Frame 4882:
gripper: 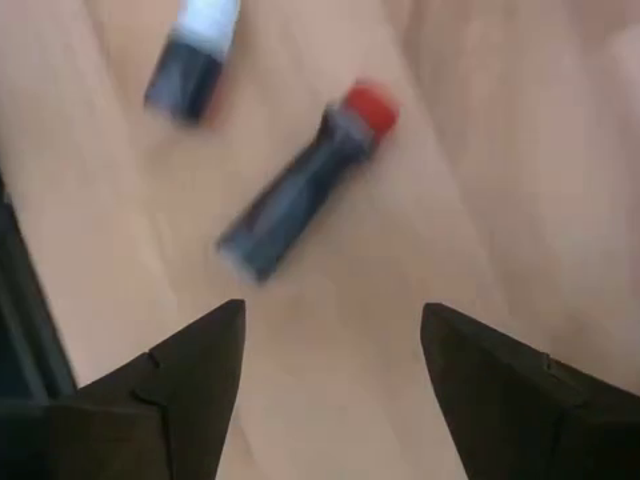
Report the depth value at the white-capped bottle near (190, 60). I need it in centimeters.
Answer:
about 12.7 cm
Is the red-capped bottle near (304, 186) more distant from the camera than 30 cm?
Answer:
no
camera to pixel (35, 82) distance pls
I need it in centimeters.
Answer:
about 15.6 cm
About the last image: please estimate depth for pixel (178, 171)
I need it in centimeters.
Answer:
about 14.7 cm
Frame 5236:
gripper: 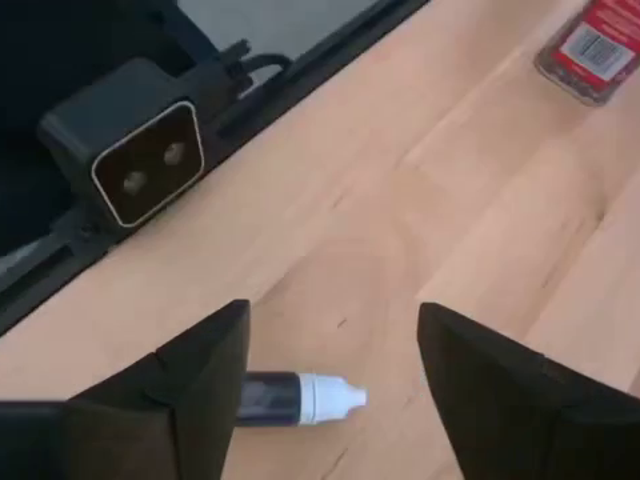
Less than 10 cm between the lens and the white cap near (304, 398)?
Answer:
no
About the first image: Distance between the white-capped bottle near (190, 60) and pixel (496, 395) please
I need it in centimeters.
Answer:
about 11.8 cm
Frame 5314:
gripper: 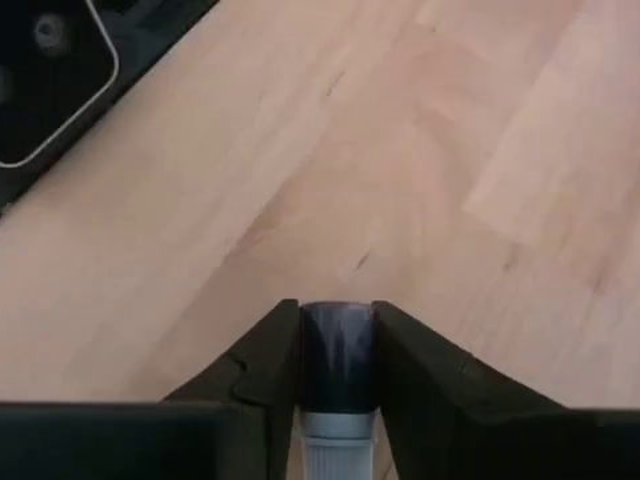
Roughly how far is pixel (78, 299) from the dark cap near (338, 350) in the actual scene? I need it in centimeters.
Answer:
about 6.6 cm
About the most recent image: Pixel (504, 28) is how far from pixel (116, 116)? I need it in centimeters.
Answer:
about 12.6 cm
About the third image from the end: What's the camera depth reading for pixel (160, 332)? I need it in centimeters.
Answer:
about 15.1 cm
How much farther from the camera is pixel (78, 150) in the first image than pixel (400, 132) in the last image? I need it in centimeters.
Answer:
2.6 cm
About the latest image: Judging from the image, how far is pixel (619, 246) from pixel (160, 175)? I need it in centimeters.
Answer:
about 12.9 cm
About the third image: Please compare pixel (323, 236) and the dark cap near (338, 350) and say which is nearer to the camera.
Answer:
the dark cap near (338, 350)
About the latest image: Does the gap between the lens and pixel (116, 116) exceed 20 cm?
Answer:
no
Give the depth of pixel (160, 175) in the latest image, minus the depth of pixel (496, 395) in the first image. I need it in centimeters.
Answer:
4.4 cm
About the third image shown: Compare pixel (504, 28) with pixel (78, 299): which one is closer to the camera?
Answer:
pixel (78, 299)
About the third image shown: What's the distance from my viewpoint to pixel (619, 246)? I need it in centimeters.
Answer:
about 12.3 cm
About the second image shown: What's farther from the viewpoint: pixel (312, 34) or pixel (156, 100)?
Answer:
pixel (312, 34)
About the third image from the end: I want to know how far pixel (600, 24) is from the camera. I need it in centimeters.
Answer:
about 12.3 cm
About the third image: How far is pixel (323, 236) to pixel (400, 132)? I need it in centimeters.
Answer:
about 4.0 cm
